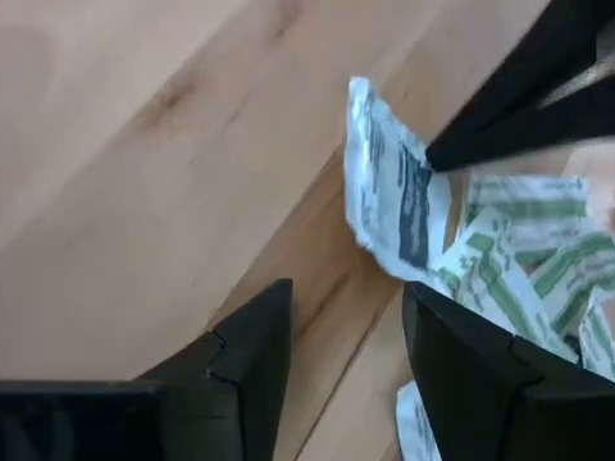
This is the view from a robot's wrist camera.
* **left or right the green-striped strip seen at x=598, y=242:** Right
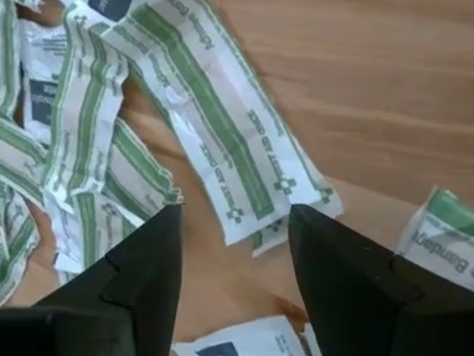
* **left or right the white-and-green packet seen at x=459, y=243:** Right
